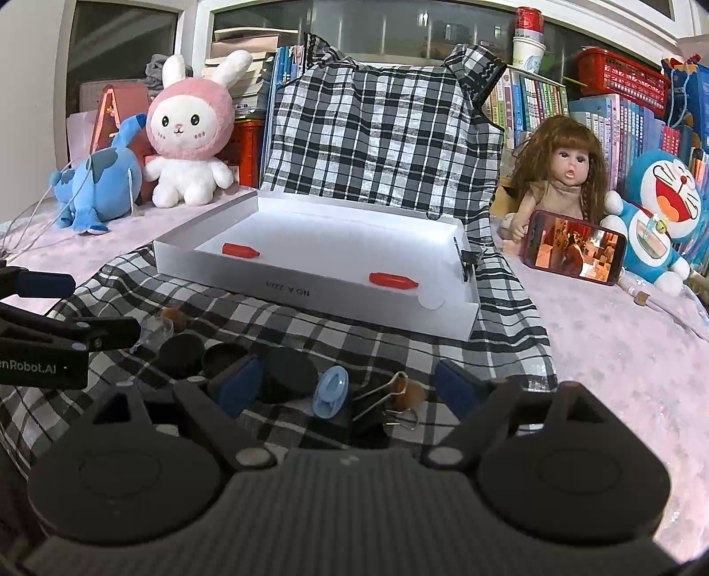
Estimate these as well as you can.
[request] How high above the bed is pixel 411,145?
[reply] Its height is 11.7 cm.
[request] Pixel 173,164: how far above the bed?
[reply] Its height is 6.9 cm.
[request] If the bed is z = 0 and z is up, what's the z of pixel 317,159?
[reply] Its height is 7.6 cm.
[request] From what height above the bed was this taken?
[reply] The camera is at 15.2 cm.
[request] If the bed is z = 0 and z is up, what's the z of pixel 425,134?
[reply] It's 13.9 cm up.
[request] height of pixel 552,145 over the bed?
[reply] Its height is 16.8 cm.
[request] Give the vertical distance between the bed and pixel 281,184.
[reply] It's 3.0 cm up.
